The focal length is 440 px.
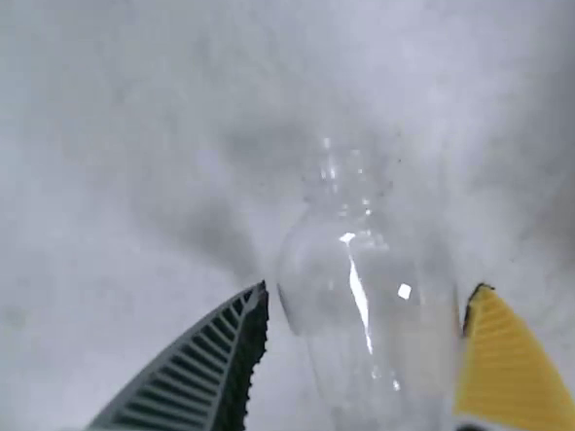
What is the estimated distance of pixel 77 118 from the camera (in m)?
0.127

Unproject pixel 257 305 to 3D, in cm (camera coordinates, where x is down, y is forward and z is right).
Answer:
(2.4, 11.8, -0.8)

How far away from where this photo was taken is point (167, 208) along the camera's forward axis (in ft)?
0.458

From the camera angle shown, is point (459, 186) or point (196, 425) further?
point (459, 186)

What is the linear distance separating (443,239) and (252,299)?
2.58 inches

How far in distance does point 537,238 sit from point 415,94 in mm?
64

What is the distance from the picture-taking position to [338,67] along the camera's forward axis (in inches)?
4.77

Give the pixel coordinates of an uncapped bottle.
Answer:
[374, 319]

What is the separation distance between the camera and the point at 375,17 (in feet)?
0.380

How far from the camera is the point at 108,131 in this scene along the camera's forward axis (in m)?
0.129

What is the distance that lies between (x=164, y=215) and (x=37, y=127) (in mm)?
43

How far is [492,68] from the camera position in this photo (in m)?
0.121

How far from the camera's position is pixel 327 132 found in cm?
12.9

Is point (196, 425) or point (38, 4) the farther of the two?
point (38, 4)

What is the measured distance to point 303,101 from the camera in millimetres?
125

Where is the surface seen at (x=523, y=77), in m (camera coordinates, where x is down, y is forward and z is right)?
(-0.039, 0.122, 0.066)

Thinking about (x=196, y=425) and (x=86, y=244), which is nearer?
(x=196, y=425)

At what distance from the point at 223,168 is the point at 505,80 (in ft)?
0.279
